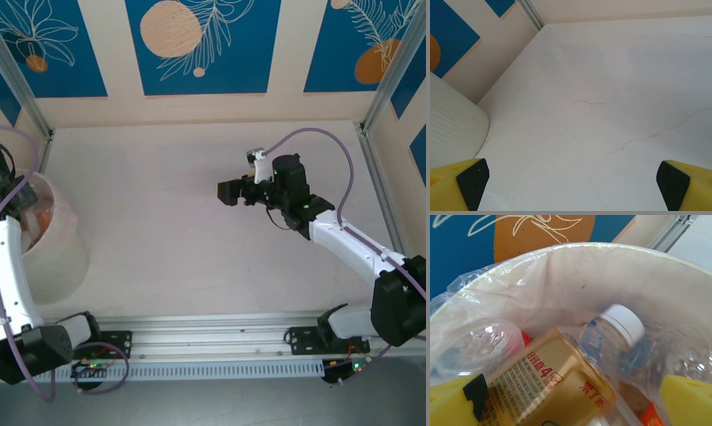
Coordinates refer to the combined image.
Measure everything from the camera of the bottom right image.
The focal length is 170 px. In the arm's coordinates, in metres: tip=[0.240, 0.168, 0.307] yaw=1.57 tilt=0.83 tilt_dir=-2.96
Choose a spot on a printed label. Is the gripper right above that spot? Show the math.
Printed label: at (557, 382)
Spot straight below the gripper: (574, 384)
Error right in the image ≈ -0.008 m
Error up in the image ≈ 0.001 m
Image right, in the arm's axes = (cos(yaw), sin(yaw)) = (cos(1.57), sin(1.57)) = (0.001, 1.000)
Image up, in the arm's axes = (-sin(yaw), cos(yaw)) = (-1.000, 0.001)
Move = error right × image right + error up × image up = -0.008 × (0.001, 1.000) + 0.001 × (-1.000, 0.001) = (-0.001, -0.008) m
New position = tip + move = (0.240, 0.168) + (-0.001, -0.008) = (0.239, 0.160) m
Length of the move = √((-0.001)² + (-0.008)²) = 0.008 m
Lined up (within 0.02 m)? 0.008 < 0.02, so yes
